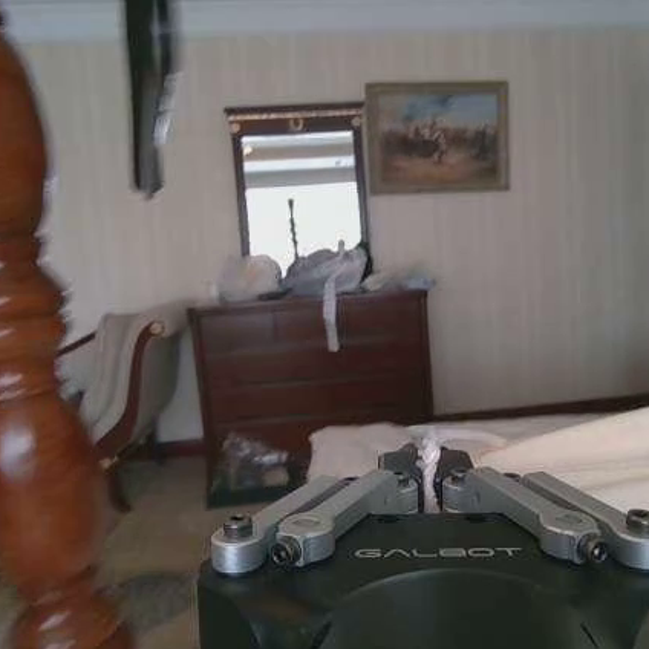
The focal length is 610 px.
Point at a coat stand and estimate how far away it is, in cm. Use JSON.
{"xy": [2, 317], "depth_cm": 37.3}
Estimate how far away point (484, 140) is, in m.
3.48
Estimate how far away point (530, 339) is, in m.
3.67
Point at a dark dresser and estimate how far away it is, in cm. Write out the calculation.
Location: (309, 369)
Edges: (201, 402), (429, 376)
Size in pixels = sqrt((429 - 201)^2 + (402 - 376)^2) = 229 px
True size ≈ 114.5 cm
Distance = focal length * true size / size in pixels = 610 * 114.5 / 229 = 305.0 cm
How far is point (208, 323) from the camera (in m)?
2.93
